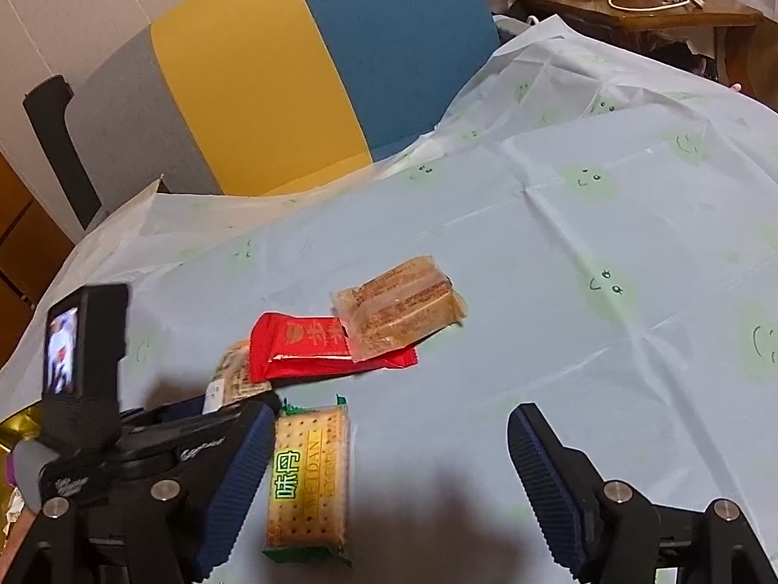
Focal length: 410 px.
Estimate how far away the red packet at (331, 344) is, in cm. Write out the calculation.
True size ≈ 4.5 cm
Endpoints: (330, 315), (333, 376)
Size in the image = √((333 − 330)² + (376 − 315)²) = 61 px
Depth = focal length × true size ÷ size in the image = 410 × 4.5 ÷ 61 = 30.2 cm
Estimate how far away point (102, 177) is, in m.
0.896
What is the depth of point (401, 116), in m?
0.862
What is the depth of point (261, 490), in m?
0.244
